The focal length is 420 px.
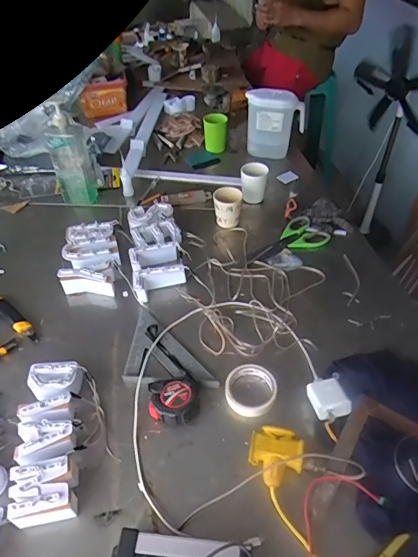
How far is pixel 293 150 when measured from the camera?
138.1 cm

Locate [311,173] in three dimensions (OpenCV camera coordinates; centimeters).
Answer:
(34.4, -35.3, 139.8)

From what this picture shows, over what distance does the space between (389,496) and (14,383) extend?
25.82 inches

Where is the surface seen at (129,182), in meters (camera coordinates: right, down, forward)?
(-0.235, -0.282, 1.227)

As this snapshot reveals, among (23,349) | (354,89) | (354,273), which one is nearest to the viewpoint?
(23,349)

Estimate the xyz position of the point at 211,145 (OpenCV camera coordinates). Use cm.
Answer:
(1.0, -45.7, 142.6)

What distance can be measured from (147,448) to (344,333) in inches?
17.44

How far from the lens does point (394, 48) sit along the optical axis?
70.13 inches

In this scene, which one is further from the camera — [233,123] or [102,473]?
[233,123]

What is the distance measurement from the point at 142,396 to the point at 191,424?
101 millimetres

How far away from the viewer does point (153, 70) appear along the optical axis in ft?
6.416

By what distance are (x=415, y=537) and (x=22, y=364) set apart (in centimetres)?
70.8

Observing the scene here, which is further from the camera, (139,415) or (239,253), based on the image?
(239,253)

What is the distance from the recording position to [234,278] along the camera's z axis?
3.137 ft

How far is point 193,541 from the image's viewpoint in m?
0.559

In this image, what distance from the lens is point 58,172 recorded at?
1.155 metres

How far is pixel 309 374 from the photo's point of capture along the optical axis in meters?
0.785

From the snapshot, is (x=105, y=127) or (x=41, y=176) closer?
(x=41, y=176)

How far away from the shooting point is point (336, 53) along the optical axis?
7.303ft

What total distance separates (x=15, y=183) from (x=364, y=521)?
4.055 feet

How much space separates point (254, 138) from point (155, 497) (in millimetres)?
1145

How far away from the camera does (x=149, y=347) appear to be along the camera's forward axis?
32.61 inches

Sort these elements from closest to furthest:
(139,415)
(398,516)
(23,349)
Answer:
1. (398,516)
2. (139,415)
3. (23,349)
